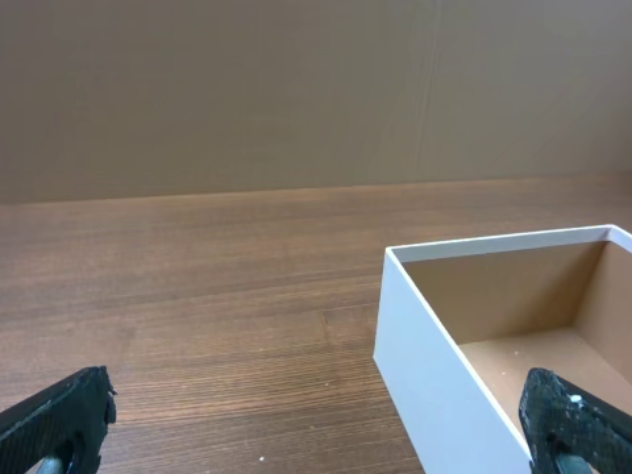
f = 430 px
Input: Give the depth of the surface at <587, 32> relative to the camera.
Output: ~58.4 centimeters
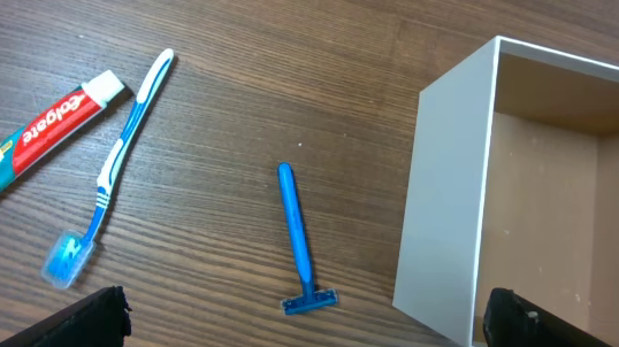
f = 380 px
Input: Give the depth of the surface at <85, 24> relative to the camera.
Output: ~28.7 centimeters
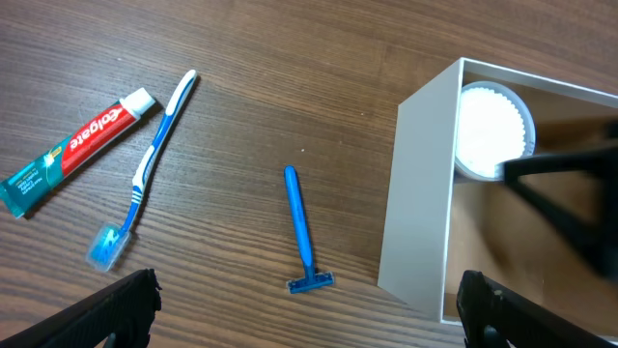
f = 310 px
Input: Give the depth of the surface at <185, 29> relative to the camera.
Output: ~30.0 centimeters
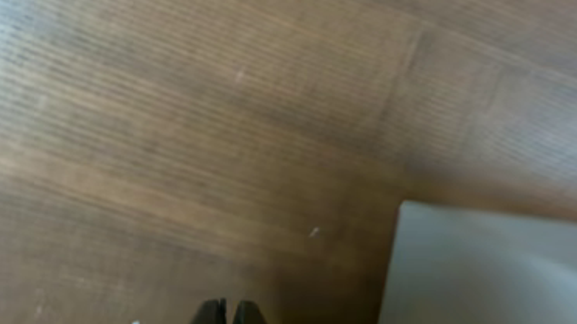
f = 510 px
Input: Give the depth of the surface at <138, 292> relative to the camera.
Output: ~17.3 centimeters
